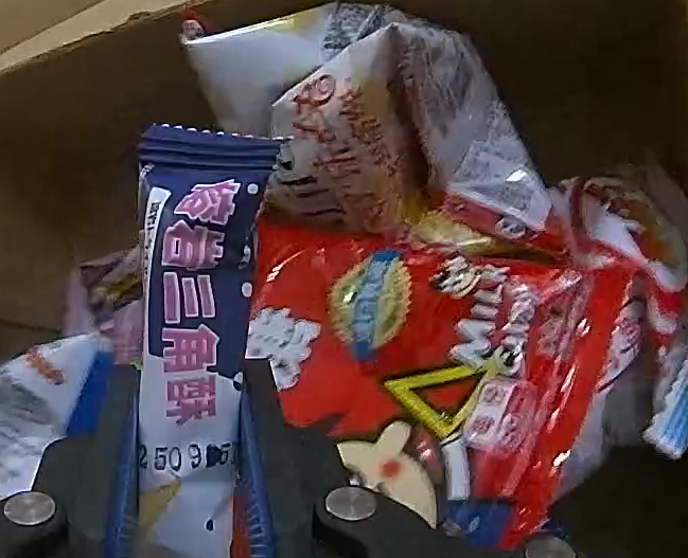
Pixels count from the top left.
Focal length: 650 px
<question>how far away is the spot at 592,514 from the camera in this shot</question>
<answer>19.2 centimeters</answer>
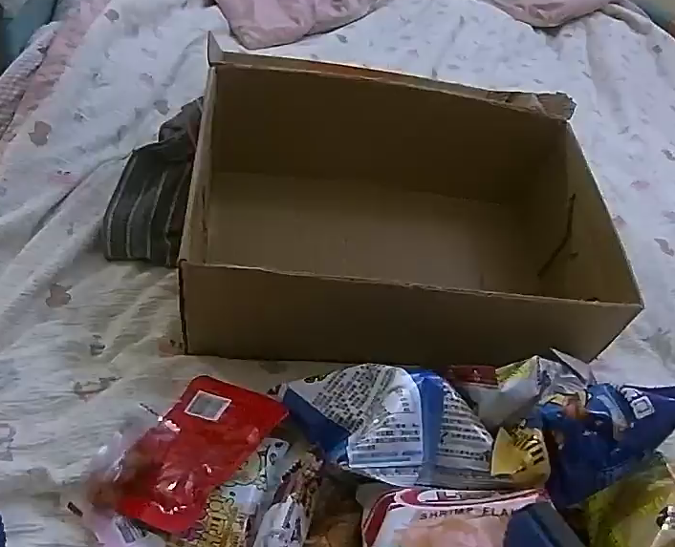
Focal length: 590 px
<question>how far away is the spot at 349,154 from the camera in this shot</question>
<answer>46.7 centimeters</answer>
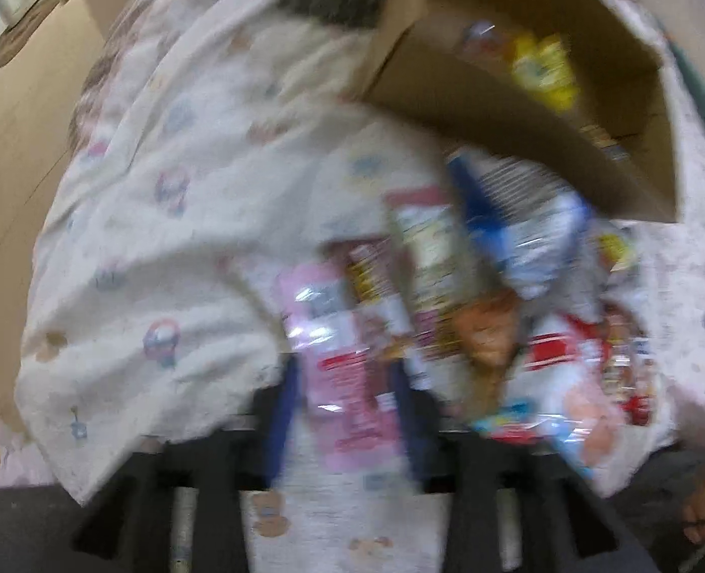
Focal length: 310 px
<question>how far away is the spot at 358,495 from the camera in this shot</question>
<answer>13.6 centimeters</answer>
